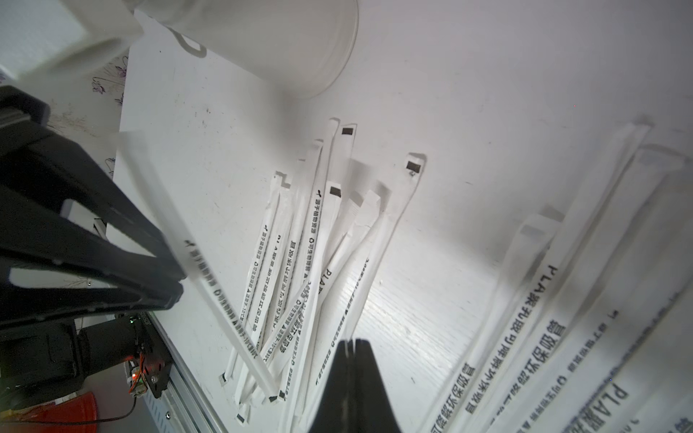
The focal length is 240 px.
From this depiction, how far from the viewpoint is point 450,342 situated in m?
0.150

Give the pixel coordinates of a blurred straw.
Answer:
[224,307]

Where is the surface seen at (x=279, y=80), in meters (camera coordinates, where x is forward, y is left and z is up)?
(0.181, 0.052, 0.094)

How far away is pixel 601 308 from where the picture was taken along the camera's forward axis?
11.3cm

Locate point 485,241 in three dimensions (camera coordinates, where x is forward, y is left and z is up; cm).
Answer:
(14.0, -7.9, -1.5)

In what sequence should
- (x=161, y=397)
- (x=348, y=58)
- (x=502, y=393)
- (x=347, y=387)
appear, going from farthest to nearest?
(x=161, y=397), (x=348, y=58), (x=502, y=393), (x=347, y=387)

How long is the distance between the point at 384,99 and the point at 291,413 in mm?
264

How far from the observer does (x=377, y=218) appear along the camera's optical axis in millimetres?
171

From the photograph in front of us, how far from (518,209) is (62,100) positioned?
2.354 ft

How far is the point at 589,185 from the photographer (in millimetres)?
116

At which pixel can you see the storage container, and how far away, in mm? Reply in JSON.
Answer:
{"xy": [280, 45], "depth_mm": 149}

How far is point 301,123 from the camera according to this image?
0.702ft

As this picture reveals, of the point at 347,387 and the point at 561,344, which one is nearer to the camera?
the point at 347,387

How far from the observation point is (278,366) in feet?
0.722

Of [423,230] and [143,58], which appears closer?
[423,230]

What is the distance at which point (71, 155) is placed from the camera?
10.7 cm

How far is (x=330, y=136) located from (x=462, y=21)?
4.29 inches

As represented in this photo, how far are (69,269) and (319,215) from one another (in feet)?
0.450

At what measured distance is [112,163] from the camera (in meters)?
0.530
